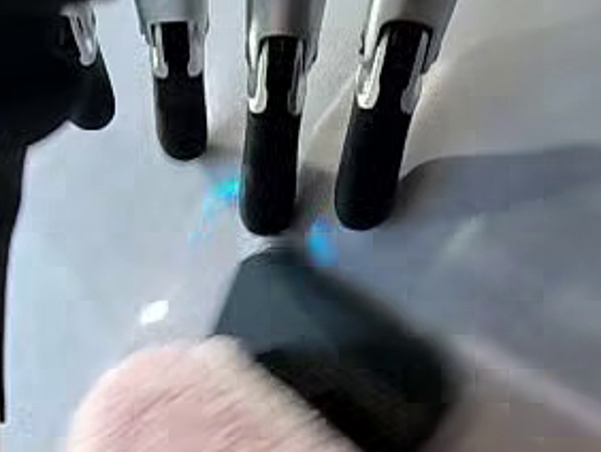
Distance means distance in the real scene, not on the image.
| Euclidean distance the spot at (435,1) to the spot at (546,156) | 8 cm |
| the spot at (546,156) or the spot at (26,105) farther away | The spot at (546,156) |
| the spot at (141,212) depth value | 37 cm |
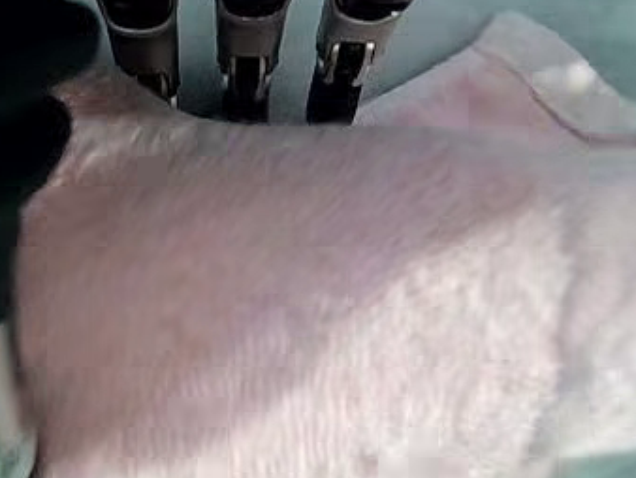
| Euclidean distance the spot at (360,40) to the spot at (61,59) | 6 cm |
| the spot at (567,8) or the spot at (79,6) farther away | The spot at (567,8) |
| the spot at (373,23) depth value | 11 cm |
